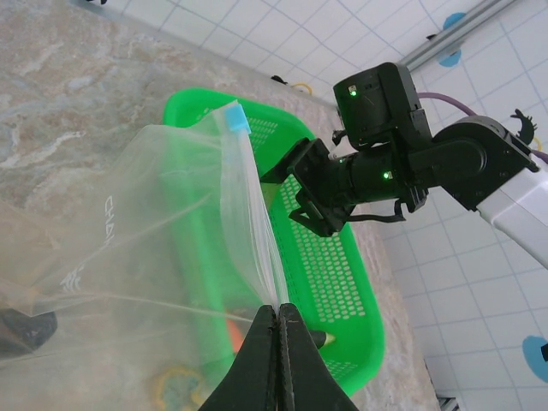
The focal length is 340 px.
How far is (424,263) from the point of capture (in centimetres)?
76.4

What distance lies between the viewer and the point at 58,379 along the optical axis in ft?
0.914

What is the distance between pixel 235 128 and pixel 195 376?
0.284 m

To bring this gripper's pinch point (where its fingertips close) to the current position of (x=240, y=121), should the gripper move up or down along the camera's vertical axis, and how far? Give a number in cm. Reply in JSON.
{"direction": "up", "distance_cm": 7.3}

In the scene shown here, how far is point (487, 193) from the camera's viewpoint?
266 millimetres

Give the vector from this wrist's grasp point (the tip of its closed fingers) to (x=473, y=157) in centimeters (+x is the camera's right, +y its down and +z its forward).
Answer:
(15.1, -7.1, 15.9)

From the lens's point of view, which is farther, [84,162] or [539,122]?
[539,122]

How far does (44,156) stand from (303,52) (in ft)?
1.744

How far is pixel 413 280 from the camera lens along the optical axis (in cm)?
77.9

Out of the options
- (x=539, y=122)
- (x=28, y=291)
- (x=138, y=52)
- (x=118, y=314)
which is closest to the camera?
(x=28, y=291)

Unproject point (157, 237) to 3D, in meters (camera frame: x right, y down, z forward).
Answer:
(-0.123, 0.032, 0.356)

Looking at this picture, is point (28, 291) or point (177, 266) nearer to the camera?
point (28, 291)

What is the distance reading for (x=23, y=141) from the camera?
33.0 centimetres

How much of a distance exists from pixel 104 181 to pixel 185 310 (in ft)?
0.550

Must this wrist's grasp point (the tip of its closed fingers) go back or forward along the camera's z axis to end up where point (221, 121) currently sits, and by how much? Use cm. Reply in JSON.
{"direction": "forward", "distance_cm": 6.8}

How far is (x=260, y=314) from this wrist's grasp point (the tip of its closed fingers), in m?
0.013

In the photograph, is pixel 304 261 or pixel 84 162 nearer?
pixel 84 162

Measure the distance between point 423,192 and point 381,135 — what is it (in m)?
0.069

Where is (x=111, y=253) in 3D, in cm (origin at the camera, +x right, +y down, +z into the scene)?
(-16.6, 4.8, 34.3)

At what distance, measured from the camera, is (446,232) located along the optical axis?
0.735m

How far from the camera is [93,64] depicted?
0.418 metres

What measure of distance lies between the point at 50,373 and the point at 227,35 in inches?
22.15

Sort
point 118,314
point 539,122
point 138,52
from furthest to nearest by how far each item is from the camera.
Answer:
point 539,122
point 138,52
point 118,314

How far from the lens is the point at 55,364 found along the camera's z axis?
0.281 m

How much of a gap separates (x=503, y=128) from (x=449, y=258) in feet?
1.683

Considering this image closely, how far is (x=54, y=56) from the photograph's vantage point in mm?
387

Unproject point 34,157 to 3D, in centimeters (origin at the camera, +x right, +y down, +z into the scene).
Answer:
(-23.8, -5.0, 33.1)
